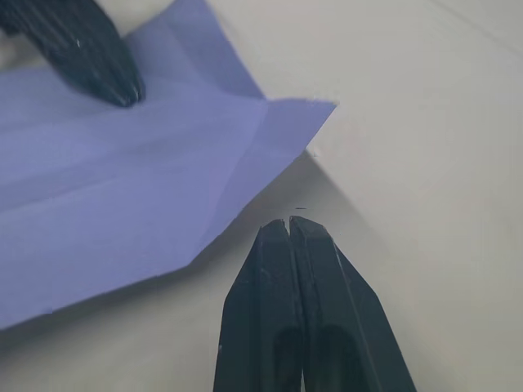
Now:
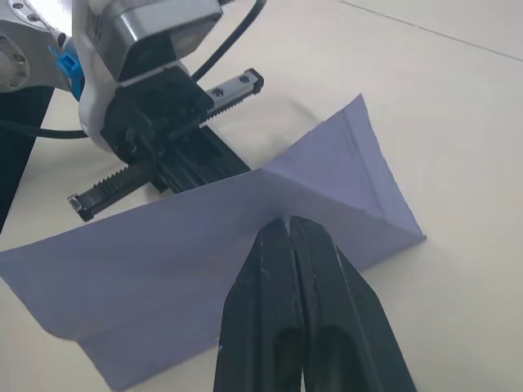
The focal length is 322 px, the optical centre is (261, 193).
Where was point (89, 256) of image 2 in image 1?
out of view
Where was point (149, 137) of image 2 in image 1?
out of view
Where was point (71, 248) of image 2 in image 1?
out of view
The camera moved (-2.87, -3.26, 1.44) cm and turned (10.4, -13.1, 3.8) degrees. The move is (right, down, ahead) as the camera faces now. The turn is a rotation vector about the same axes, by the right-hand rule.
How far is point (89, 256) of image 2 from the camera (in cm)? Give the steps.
Same point in image 1: out of view, so can't triangulate
Depth ≈ 8.6 cm
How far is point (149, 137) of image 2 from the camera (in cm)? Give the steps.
Same point in image 1: out of view, so can't triangulate
Depth ≈ 14.0 cm
